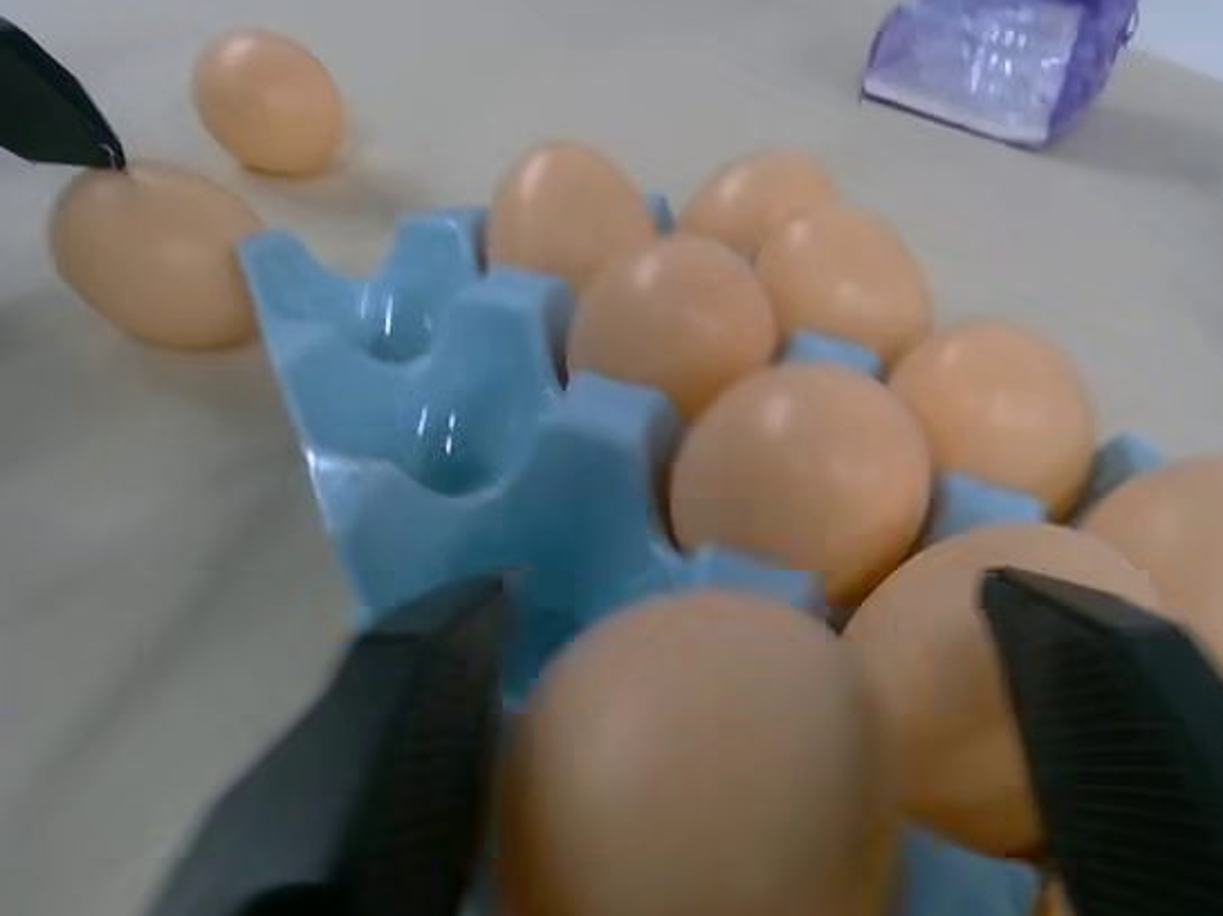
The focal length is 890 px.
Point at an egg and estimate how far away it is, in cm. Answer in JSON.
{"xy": [696, 869], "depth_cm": 7.6}
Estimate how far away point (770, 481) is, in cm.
13.4
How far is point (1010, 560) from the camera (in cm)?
11.8
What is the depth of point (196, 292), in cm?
19.4
